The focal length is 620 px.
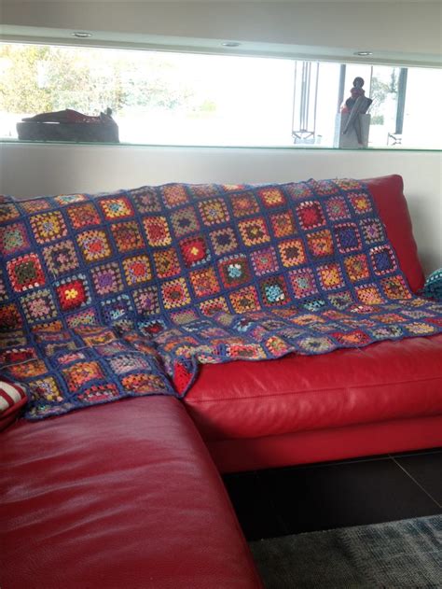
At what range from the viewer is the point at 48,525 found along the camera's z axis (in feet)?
3.42

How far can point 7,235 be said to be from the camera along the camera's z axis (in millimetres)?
1997

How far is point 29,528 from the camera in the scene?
1037 mm

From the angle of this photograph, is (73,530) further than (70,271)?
No

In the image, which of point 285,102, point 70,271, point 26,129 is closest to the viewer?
point 70,271

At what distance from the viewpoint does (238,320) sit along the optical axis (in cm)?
210

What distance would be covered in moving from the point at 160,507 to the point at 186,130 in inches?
81.5

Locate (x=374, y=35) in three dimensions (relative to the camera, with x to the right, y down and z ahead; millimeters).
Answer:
(691, -1168, 2791)

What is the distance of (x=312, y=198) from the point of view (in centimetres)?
240

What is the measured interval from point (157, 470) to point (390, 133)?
7.95 feet

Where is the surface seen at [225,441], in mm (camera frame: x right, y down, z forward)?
(12, 425, 1787)

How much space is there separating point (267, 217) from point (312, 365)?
0.72m

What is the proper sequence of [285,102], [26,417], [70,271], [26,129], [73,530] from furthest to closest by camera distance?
[285,102]
[26,129]
[70,271]
[26,417]
[73,530]

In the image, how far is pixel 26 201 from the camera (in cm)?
212

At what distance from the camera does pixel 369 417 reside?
1814 millimetres

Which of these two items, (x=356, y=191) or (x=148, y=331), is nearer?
(x=148, y=331)

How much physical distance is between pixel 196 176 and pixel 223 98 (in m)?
0.50

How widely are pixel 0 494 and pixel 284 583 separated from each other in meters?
0.73

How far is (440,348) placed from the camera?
1.91 meters

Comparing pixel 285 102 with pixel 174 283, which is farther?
pixel 285 102

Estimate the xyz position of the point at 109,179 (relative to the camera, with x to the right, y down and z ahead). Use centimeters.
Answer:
(-45, -47, 252)

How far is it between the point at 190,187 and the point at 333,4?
3.69ft

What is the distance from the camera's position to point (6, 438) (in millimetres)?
1377
